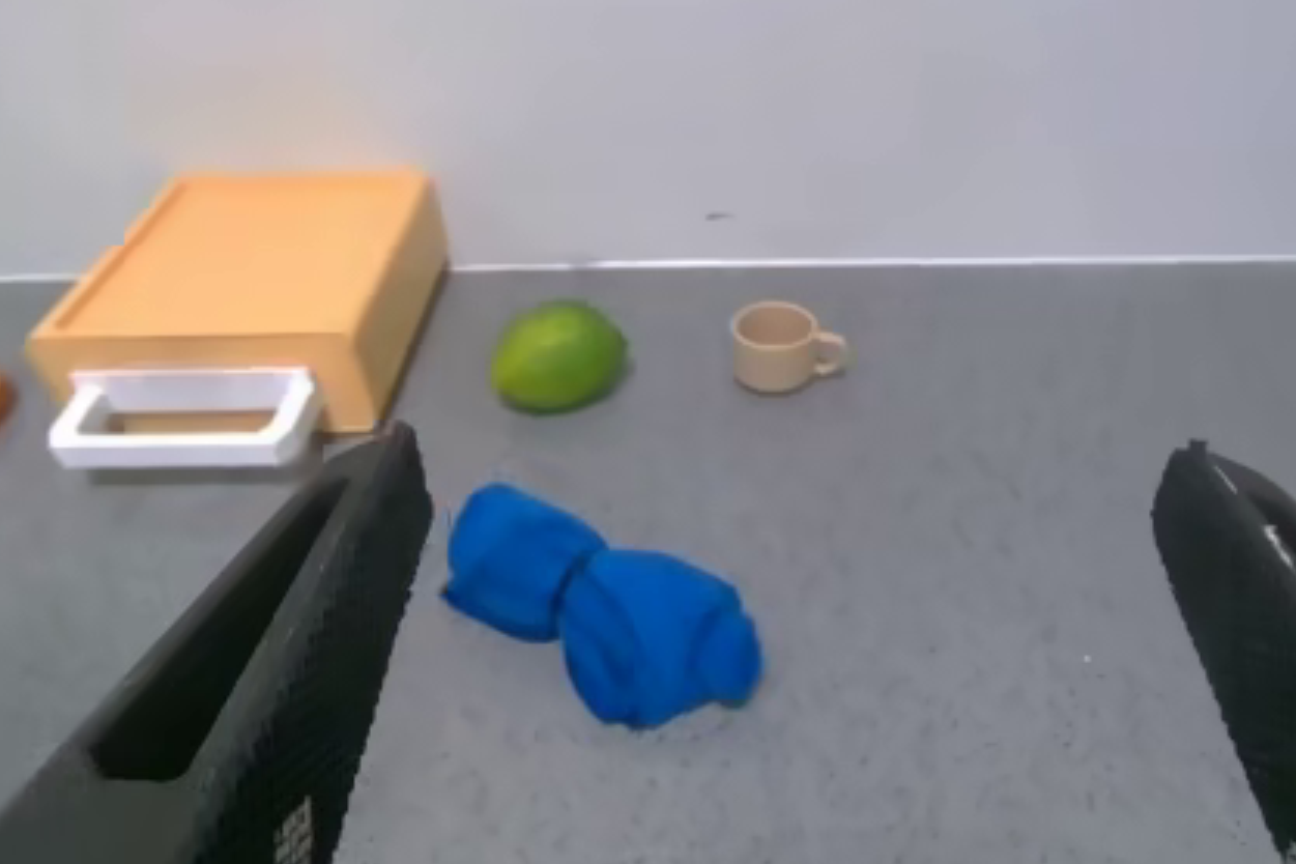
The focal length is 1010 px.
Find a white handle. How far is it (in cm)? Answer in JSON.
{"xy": [262, 386], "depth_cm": 60.5}
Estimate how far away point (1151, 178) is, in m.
0.725
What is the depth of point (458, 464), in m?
0.615
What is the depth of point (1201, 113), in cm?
69.5
